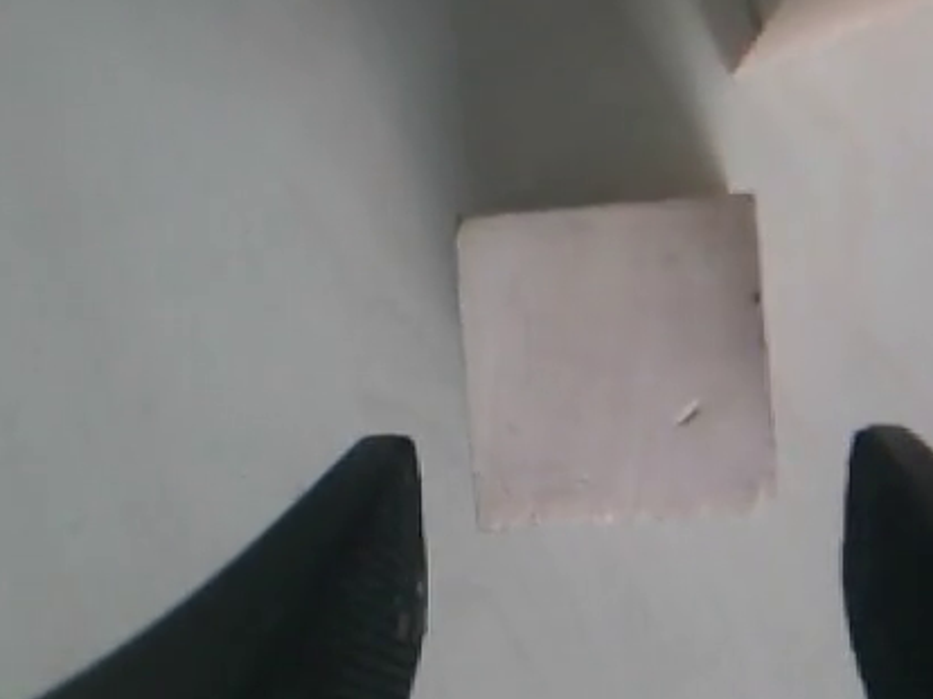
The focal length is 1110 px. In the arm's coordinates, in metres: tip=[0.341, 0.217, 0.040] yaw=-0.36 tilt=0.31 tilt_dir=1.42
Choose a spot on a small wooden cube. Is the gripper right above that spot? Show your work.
Small wooden cube: pixel (618, 361)
Going straight down, the gripper lands at: (640, 461)
Gap right in the image ≈ -0.002 m
Gap up in the image ≈ 0.012 m
Image right, in the arm's axes = (cos(yaw), sin(yaw)) = (cos(-0.36), sin(-0.36)) = (0.936, -0.352)
Image up, in the arm's axes = (-sin(yaw), cos(yaw)) = (0.352, 0.936)
Move = gap right × image right + gap up × image up = -0.002 × (0.936, -0.352) + 0.012 × (0.352, 0.936) = (0.002, 0.012) m
New position = tip + move = (0.341, 0.217) + (0.002, 0.012) = (0.343, 0.229) m
Length of the move = √(0.002² + 0.012²) = 0.012 m
Lined up (within 0.02 m)? 0.012 < 0.02, so yes
